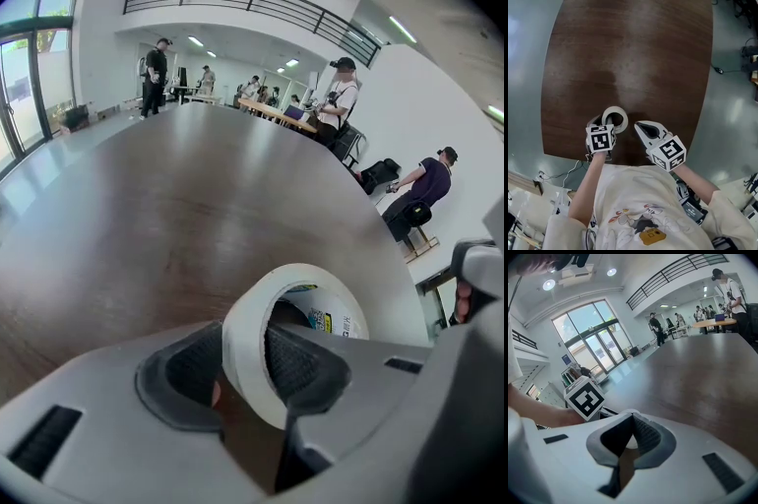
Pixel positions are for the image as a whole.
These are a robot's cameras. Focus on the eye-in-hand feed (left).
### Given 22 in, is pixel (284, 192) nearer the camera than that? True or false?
true

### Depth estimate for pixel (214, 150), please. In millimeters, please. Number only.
277

